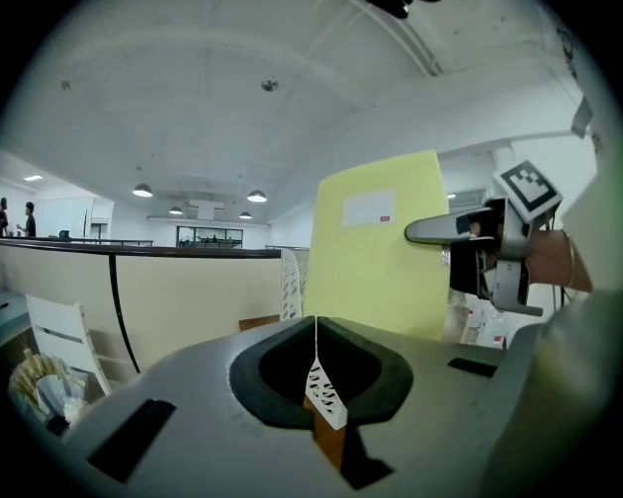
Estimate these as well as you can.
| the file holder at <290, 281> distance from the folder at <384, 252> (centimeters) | 20 |
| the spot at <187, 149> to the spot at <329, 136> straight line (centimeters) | 349 |
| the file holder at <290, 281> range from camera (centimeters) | 31 |
